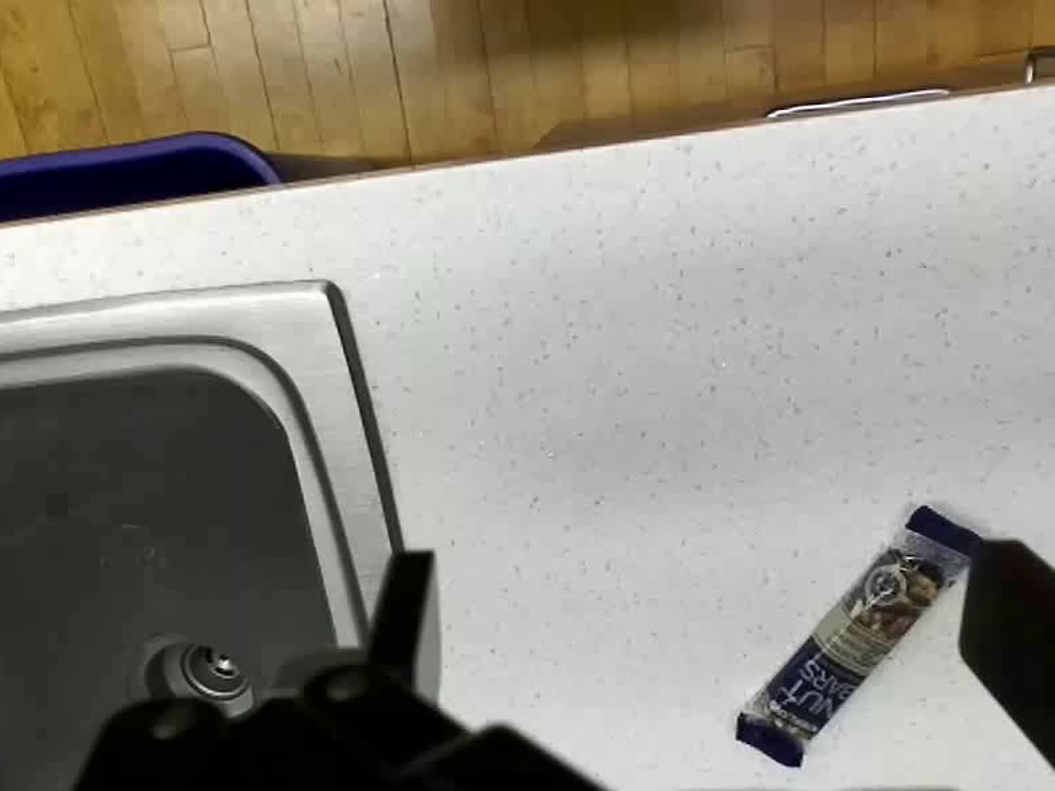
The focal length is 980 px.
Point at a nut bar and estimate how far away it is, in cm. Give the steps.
Location: (855, 638)
Opposite edges: (759, 750), (953, 520)
Span in pixels = √((953 − 759)² + (750 − 520)²) = 301 px
True span ≈ 15.8 cm
Distance = focal length × true span ÷ span in pixels = 980 × 15.8 ÷ 301 = 51.4 cm
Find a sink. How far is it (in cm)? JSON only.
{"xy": [295, 313], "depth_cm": 47.1}
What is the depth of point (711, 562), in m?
0.50
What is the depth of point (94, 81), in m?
1.32
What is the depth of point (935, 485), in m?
0.47
